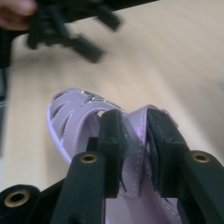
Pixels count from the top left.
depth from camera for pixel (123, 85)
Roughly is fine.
27 cm
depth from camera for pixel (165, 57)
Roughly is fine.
30 cm
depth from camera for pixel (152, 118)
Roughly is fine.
9 cm
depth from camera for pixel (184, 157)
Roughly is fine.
7 cm
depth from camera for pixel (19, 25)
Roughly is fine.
28 cm
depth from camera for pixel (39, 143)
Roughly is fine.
22 cm
